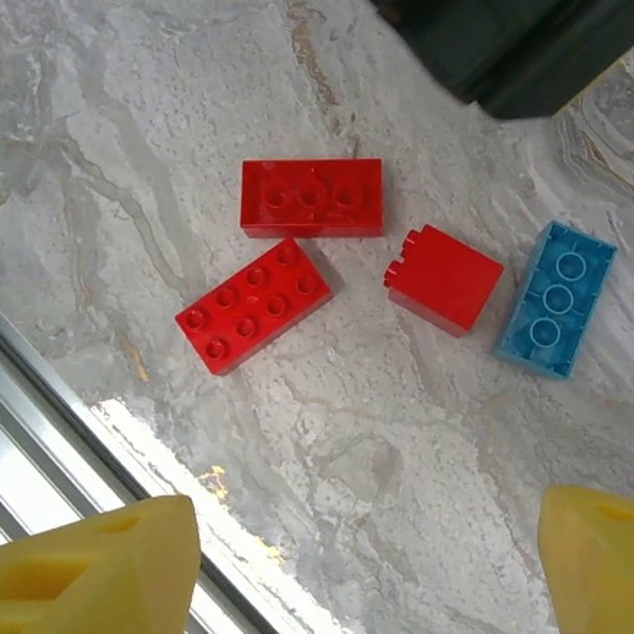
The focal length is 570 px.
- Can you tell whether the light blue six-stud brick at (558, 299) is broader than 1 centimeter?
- yes
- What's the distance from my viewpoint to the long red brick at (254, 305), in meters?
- It's about 0.249 meters away.
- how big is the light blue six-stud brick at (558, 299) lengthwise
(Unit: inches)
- It comes to about 2.6 inches.
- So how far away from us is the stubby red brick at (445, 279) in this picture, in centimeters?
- 23.7 centimeters, roughly.
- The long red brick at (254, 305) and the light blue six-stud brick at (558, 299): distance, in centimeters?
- Just about 13.3 centimeters.
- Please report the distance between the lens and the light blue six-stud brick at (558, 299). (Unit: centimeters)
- Around 24.8 centimeters.
